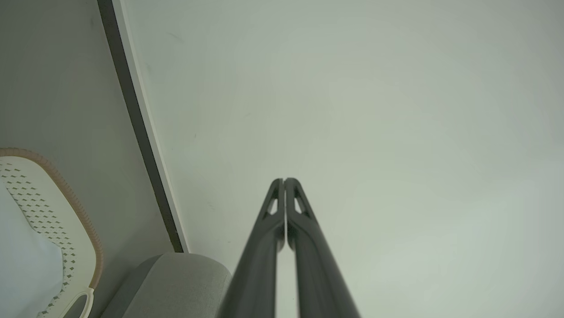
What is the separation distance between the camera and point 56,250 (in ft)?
1.251

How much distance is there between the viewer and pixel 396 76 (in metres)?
0.599

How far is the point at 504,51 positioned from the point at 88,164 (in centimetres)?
110.4

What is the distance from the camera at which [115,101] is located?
61.6cm

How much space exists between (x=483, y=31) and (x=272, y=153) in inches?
25.28

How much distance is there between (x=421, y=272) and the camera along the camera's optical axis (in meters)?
0.954

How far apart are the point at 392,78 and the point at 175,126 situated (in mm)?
651

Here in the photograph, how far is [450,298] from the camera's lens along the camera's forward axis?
1044 millimetres

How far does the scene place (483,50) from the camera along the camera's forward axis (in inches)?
21.75

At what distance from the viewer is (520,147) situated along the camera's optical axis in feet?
2.147

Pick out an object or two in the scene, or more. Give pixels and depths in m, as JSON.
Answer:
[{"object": "basket", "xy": [54, 221], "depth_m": 0.362}]

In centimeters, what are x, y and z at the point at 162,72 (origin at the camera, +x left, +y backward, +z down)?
(33.5, -61.4, -24.4)

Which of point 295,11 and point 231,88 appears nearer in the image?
point 295,11

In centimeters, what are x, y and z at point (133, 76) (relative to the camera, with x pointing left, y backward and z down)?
(41.9, -61.1, -23.3)

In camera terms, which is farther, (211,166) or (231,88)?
(211,166)

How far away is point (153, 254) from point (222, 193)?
0.349m

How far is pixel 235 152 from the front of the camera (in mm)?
722
